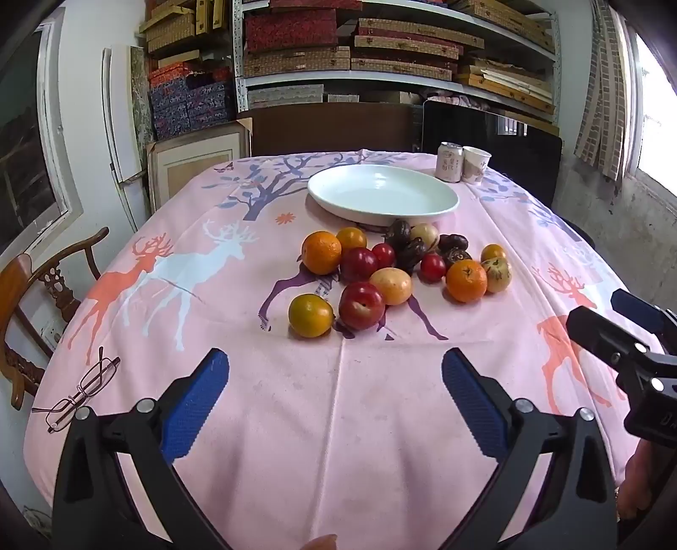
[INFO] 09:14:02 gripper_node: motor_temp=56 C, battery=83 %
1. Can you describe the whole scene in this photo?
A gripper with two dark jaws with blue pads faces a table holding assorted fruit, a plate and a few small items. Behind the table are shelves stacked with boxes, with a wooden chair at the left and a curtained window at the right.
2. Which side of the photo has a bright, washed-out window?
The right side.
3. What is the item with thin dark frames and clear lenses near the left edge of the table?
It is a pair of eyeglasses.
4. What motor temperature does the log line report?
56 C
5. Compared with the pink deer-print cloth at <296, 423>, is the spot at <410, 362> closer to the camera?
no
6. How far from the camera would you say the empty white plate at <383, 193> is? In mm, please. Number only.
458
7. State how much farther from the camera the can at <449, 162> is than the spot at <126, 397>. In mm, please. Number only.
363
